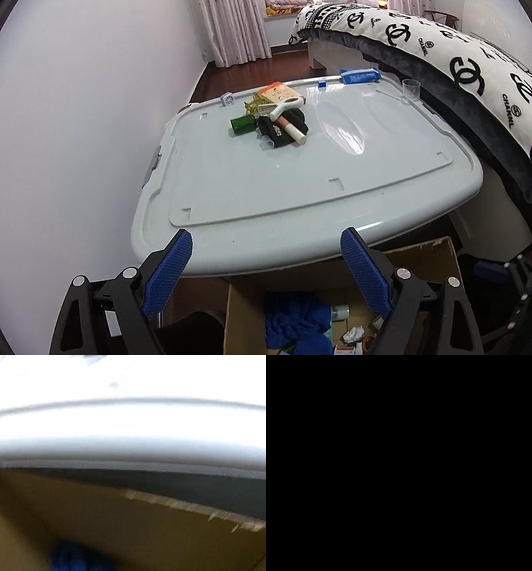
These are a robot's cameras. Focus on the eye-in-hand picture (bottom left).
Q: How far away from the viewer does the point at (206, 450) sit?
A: 18.8 cm
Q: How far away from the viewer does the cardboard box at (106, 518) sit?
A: 28.5 cm
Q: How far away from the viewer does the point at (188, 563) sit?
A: 31.4 cm
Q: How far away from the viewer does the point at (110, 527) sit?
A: 30.7 cm
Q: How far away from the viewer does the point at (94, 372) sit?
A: 29.8 cm
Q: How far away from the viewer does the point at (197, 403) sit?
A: 22.5 cm
